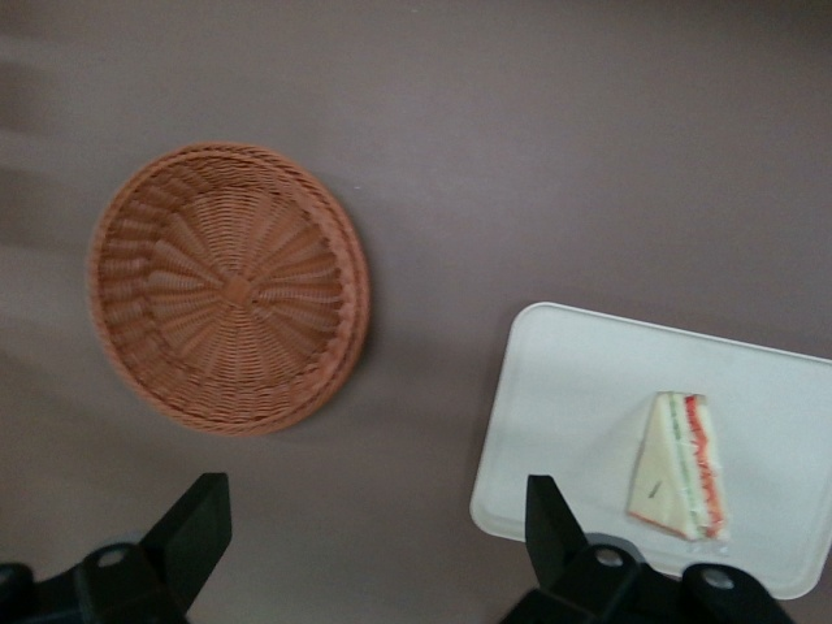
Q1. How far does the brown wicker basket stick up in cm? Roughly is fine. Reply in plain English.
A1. In this pose, the height of the brown wicker basket is 6 cm.

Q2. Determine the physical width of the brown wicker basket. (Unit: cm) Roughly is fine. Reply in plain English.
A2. The real-world width of the brown wicker basket is close to 29 cm.

